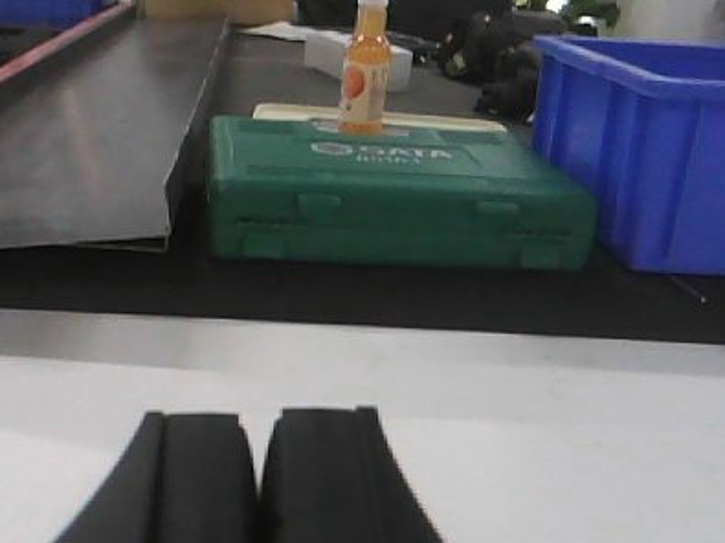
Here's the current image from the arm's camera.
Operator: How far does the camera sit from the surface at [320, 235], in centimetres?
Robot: I'd estimate 77.5 cm.
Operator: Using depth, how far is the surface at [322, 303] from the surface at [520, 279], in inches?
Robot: Just about 7.0 in.
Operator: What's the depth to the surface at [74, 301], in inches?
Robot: Roughly 28.9 in from the viewpoint.
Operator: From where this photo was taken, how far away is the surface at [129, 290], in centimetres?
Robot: I'd say 74.8 cm.
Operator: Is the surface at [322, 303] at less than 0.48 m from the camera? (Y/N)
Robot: N.
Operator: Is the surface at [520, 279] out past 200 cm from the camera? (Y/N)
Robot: N.
